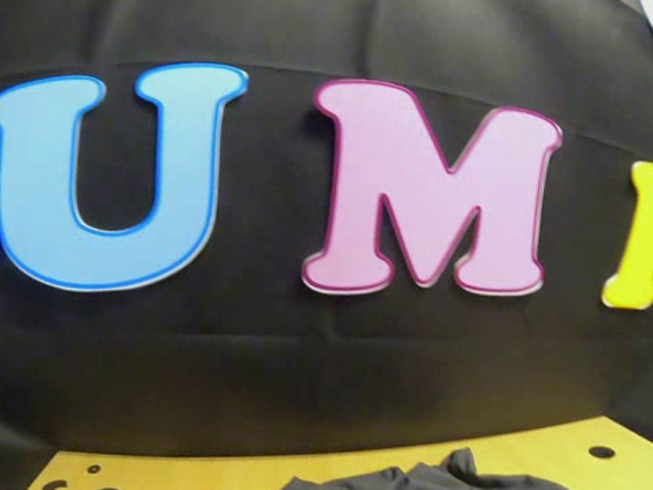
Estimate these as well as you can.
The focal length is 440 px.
How far does the camera sit from the spot at (475, 51)? Answer in a sentence.

The camera is separated from the spot at (475, 51) by 53.4 cm.

Who is nearer to the camera, the spot at (111, 346) or the spot at (565, 400)? Answer in a sentence.

Of the two, the spot at (111, 346) and the spot at (565, 400), the one nearest the camera is the spot at (111, 346).

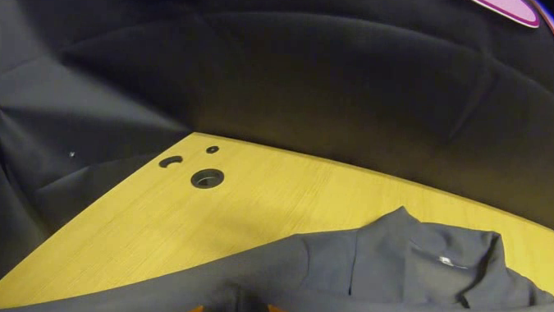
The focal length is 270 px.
How far does the camera sit from the spot at (45, 133)? Answer in a sentence.

The camera is separated from the spot at (45, 133) by 43.7 cm.

Who is nearer to the camera, the spot at (57, 254) or the spot at (169, 88)? Answer in a sentence.

Of the two, the spot at (57, 254) and the spot at (169, 88), the one nearest the camera is the spot at (57, 254).

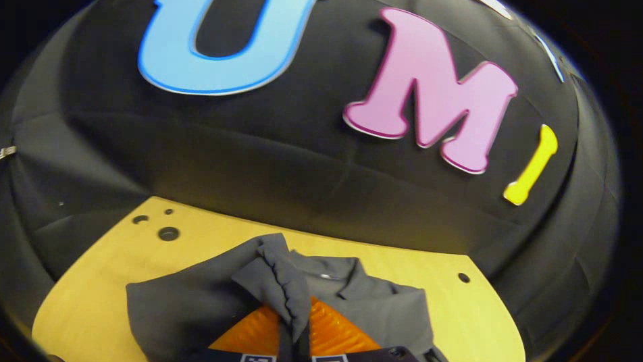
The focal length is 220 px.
How far does the camera sit from the spot at (259, 178)? Answer in a sentence.

The camera is separated from the spot at (259, 178) by 41.9 cm.

Who is nearer to the camera, the spot at (430, 157) or the spot at (167, 69)? Answer in a sentence.

Of the two, the spot at (430, 157) and the spot at (167, 69), the one nearest the camera is the spot at (167, 69).

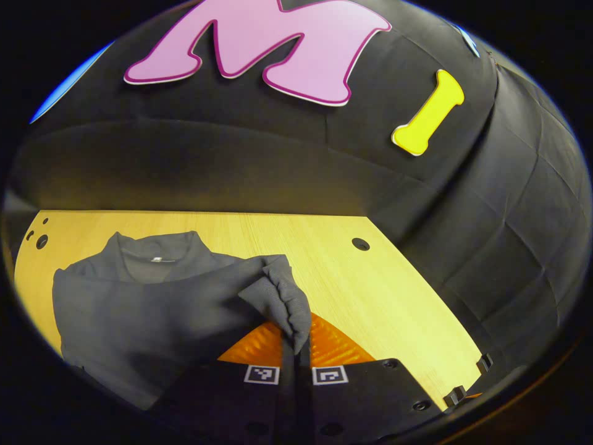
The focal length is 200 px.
How far does the camera sit from the spot at (416, 170)? Answer in a sentence.

The camera is separated from the spot at (416, 170) by 46.7 cm.

Who is nearer to the camera, the spot at (454, 226) or the spot at (320, 171)? Answer in a sentence.

Of the two, the spot at (454, 226) and the spot at (320, 171), the one nearest the camera is the spot at (320, 171).

